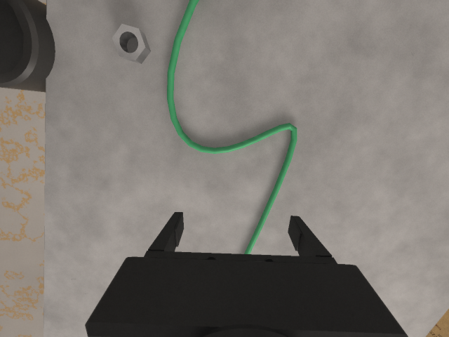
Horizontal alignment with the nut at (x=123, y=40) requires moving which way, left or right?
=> Left, as far as I can tell.
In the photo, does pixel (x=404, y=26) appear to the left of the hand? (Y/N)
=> N.
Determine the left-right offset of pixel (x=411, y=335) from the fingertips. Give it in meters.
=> 0.280 m right, roughly.
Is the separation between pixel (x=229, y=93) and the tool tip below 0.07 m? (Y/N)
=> N.
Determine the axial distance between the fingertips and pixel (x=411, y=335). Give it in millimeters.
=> 48 mm or so.
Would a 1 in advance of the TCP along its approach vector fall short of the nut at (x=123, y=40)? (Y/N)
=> Y.
